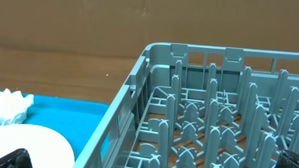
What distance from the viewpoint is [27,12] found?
0.646 meters

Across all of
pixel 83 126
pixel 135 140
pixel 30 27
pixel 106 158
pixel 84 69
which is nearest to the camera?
pixel 106 158

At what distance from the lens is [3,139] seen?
354 mm

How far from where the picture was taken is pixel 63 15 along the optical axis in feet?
2.054

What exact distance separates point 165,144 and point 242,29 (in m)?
0.383

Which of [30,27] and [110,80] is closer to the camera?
[110,80]

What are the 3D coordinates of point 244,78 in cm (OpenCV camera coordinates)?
(15.6, -0.9, 41.6)

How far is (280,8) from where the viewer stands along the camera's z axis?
0.518 m

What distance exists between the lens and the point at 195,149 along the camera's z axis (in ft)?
1.129

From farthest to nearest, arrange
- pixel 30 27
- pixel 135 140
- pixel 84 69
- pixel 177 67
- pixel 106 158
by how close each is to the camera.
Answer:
1. pixel 30 27
2. pixel 84 69
3. pixel 177 67
4. pixel 135 140
5. pixel 106 158

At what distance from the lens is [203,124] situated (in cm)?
38.6

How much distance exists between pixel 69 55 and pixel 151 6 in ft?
0.821

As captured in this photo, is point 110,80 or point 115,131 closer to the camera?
point 115,131

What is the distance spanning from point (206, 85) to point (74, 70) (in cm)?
30.2

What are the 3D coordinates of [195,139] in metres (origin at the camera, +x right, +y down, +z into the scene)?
(0.062, 0.075, 0.353)

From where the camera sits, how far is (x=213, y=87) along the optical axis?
42.8 centimetres

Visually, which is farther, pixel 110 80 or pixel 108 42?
pixel 108 42

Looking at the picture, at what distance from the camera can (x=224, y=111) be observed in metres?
0.390

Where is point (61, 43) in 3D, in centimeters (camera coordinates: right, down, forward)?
(-23.1, -10.7, 66.7)

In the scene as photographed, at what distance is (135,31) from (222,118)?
0.316 metres

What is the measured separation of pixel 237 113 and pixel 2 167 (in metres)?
0.384

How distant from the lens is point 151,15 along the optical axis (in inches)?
22.90

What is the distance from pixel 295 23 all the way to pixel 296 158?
535 mm
